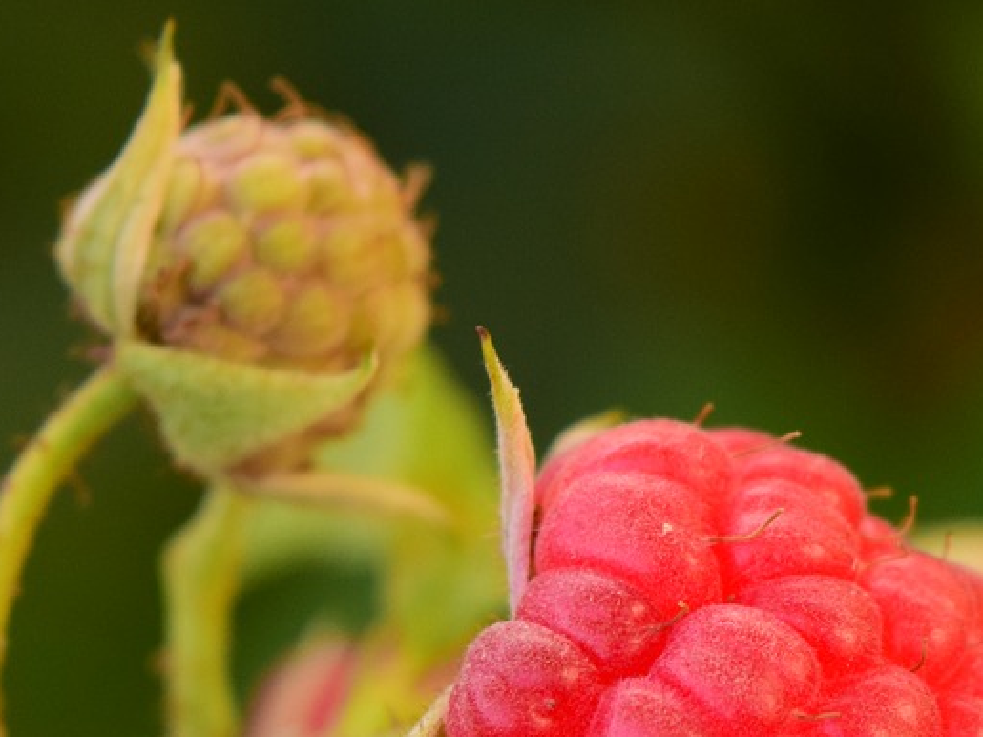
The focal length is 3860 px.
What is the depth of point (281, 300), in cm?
11.1
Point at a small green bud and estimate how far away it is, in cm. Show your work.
Location: (250, 277)
Opposite edges: (163, 39), (329, 434)
Span in the image = √((329 − 163)² + (434 − 39)²) = 428 px
True span ≈ 1.2 cm
Distance from the camera = focal length × true span / span in the image = 3860 × 1.2 / 428 = 10.8 cm
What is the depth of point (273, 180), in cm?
11.1
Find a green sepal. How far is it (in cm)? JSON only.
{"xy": [125, 207], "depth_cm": 11.1}
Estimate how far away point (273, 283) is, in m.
0.110
